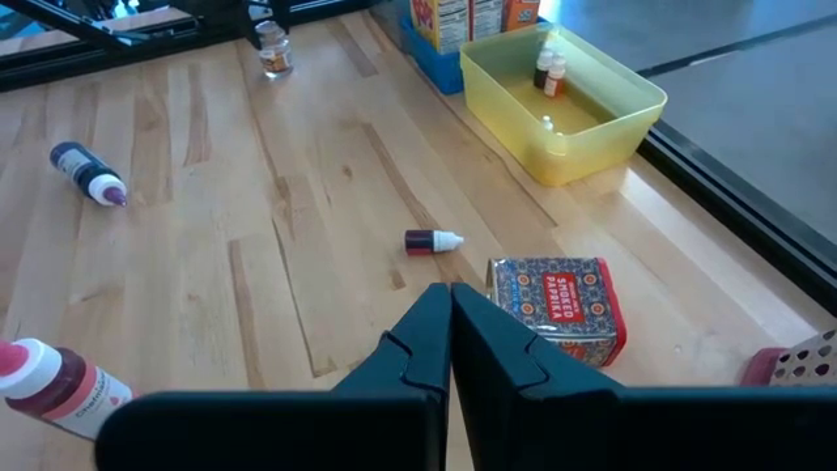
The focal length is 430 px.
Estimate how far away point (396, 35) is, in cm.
61.0
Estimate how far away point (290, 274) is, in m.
0.356
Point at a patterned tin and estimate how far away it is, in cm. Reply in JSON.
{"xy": [553, 292], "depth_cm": 28.2}
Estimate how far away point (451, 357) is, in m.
0.094
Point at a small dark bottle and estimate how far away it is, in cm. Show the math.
Location: (97, 181)
Edges: (79, 187), (102, 163)
Apparent size = sqrt((102 - 79)^2 + (187 - 163)^2) = 33 px
True size ≈ 3.1 cm
Distance = focal length * true size / apparent size = 430 * 3.1 / 33 = 40.4 cm
